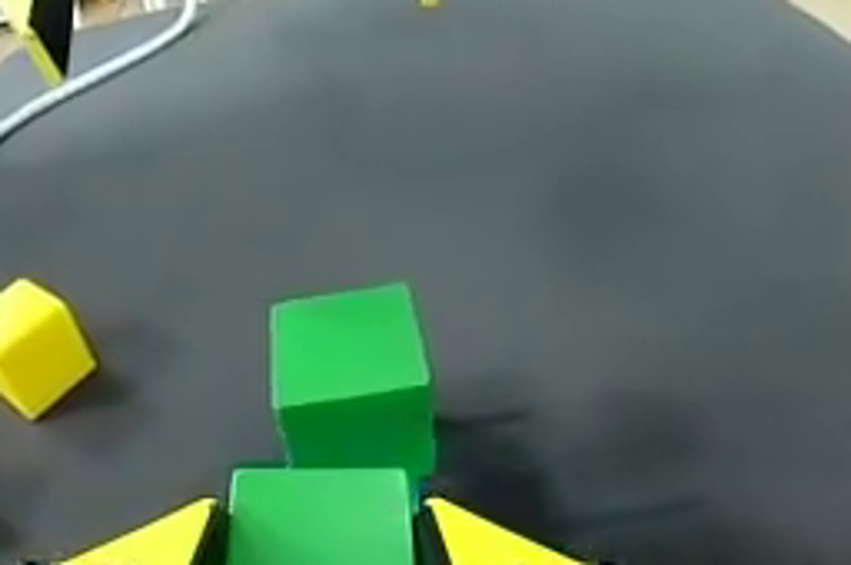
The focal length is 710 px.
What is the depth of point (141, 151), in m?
0.36
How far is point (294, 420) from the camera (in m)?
0.13
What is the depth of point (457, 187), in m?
0.29
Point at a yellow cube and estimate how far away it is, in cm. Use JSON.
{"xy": [28, 343], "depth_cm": 20.4}
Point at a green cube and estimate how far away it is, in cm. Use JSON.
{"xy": [350, 363], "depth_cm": 13.3}
